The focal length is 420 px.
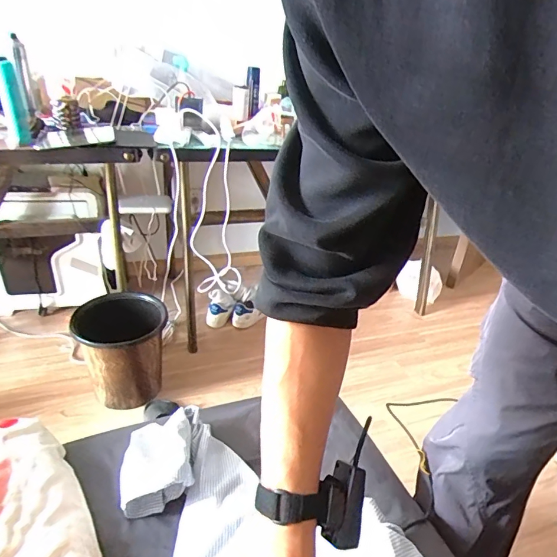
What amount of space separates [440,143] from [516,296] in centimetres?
36.4

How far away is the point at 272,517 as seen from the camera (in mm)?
361

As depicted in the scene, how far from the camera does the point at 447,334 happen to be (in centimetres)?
176.6

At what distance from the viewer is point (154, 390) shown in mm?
1305

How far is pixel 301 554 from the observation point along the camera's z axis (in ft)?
1.140

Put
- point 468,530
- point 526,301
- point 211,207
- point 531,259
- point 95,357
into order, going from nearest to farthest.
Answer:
point 531,259
point 526,301
point 468,530
point 95,357
point 211,207

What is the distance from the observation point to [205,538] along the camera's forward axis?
20.50 inches

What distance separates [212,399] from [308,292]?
107.1 centimetres

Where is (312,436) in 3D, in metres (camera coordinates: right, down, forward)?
(0.031, 0.143, 0.380)

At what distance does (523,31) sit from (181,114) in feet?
3.755

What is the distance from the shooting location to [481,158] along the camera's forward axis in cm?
24.3

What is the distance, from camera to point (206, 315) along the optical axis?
65.47 inches

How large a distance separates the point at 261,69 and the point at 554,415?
1.514 m

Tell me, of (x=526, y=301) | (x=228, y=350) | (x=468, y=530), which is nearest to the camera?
(x=526, y=301)

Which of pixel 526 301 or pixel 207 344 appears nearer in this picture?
pixel 526 301

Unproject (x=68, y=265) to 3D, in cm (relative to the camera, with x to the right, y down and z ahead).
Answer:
(-77.9, -4.9, 155.7)

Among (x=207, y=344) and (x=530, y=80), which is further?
(x=207, y=344)

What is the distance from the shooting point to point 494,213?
266mm

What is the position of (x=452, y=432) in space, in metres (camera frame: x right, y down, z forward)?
(0.257, 0.228, 0.620)

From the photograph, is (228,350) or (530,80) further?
(228,350)

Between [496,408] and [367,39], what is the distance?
503mm

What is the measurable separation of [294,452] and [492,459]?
0.351 metres

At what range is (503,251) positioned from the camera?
28.4 centimetres
